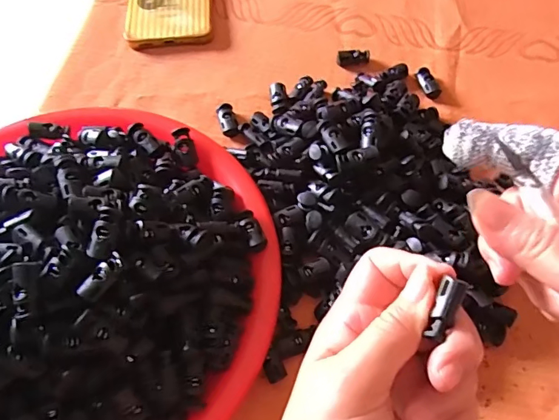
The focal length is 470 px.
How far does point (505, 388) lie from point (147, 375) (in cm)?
20.2

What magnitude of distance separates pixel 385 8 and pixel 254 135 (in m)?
0.191

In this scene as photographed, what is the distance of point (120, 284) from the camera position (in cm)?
24.1

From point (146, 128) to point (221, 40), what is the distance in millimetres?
135

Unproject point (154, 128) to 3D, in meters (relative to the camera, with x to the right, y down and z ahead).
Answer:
(-0.088, -0.057, 0.331)

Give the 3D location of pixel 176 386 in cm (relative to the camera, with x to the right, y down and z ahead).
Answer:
(-5.3, 9.0, 24.0)

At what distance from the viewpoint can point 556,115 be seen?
1.197ft

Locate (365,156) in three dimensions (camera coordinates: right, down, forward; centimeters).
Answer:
(5.6, -3.5, 30.6)

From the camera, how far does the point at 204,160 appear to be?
1.074 ft

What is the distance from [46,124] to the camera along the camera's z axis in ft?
1.099

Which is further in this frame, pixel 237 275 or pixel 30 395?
pixel 237 275

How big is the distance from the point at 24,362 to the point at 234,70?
27.4cm

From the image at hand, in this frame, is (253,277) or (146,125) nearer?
(253,277)

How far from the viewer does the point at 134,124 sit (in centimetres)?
33.3

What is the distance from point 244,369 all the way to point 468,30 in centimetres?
34.6

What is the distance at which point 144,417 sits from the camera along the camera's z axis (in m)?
0.240

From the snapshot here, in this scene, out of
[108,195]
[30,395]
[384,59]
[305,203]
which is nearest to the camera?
[30,395]

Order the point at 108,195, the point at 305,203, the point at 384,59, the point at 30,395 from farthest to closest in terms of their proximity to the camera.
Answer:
1. the point at 384,59
2. the point at 305,203
3. the point at 108,195
4. the point at 30,395

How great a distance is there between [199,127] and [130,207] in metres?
0.129

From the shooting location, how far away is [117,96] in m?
0.386

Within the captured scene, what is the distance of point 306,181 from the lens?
0.321 metres

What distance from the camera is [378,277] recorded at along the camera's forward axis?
0.715 ft

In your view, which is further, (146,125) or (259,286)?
(146,125)
